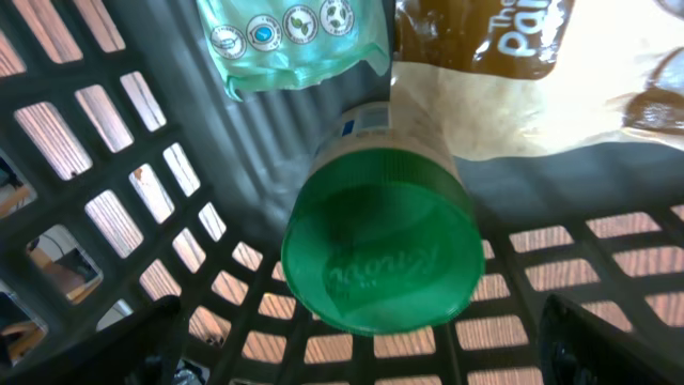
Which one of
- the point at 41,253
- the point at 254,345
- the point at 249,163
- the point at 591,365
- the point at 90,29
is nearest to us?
the point at 591,365

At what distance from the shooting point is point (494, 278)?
0.163 meters

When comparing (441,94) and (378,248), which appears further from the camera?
(441,94)

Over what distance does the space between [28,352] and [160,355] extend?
2.12 inches

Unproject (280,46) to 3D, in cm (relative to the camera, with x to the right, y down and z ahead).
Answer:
(-2.6, -6.1, 14.4)

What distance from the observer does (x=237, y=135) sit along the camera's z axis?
18.6 centimetres

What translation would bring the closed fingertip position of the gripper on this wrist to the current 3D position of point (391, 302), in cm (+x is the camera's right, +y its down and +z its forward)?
(1.8, 0.3, 2.3)

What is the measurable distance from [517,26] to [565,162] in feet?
0.252

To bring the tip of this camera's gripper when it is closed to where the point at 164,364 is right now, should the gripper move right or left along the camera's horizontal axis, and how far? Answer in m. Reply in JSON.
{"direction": "left", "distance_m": 0.042}

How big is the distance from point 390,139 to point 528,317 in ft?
0.313

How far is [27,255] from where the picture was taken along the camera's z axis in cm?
10.5

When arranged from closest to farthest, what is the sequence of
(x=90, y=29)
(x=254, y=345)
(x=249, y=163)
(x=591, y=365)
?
(x=591, y=365) < (x=90, y=29) < (x=254, y=345) < (x=249, y=163)

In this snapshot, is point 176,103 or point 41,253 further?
point 176,103

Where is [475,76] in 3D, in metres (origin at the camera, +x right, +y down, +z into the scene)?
(0.056, -0.049, 0.146)

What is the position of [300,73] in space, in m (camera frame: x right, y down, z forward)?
(-0.018, -0.052, 0.151)

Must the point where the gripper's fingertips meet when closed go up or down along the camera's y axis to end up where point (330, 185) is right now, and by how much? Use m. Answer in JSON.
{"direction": "up", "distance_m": 0.036}

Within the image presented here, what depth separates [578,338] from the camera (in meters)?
0.075

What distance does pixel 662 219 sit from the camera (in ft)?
0.523

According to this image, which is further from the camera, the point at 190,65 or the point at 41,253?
the point at 190,65

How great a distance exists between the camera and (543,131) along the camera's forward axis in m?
0.156

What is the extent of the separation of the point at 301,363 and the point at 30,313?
0.100m

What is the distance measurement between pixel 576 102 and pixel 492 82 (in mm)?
37

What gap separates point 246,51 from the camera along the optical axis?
144 millimetres

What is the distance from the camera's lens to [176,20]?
6.26 inches

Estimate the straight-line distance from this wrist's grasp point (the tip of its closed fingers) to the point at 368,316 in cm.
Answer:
3.2

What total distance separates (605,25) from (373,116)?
91 millimetres

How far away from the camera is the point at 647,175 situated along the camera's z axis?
0.545ft
